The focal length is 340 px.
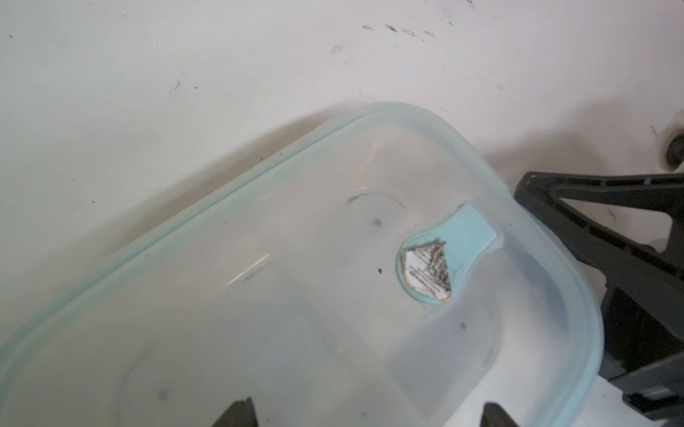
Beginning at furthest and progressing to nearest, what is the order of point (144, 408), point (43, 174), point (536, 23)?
point (536, 23) > point (43, 174) > point (144, 408)

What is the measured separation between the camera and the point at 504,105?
0.247 m

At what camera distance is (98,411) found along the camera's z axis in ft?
0.497

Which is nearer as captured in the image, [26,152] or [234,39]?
[26,152]

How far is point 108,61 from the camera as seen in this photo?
225 mm

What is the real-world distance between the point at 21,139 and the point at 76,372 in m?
0.126

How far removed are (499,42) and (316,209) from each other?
0.681 ft

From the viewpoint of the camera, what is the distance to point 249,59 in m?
0.237

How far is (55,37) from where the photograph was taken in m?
0.228

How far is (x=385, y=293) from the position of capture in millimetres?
183

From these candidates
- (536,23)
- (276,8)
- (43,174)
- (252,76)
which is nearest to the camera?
(43,174)

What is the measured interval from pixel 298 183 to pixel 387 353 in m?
0.105

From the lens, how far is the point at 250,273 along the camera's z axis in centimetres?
18.2

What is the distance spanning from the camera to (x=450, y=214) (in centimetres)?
20.3

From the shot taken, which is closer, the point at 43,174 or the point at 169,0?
the point at 43,174

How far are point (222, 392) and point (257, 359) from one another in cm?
2.0

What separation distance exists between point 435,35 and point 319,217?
17.4 centimetres

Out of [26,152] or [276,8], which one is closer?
[26,152]

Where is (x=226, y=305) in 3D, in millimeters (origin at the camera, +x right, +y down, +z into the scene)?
(-58, 44, 174)

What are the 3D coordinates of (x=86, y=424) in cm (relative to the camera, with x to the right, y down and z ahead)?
(-11.0, 8.6, 14.9)

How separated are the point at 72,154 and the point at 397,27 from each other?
22.9 cm

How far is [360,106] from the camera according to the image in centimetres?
23.2

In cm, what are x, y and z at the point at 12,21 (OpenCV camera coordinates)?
(-20.2, -11.0, 23.0)
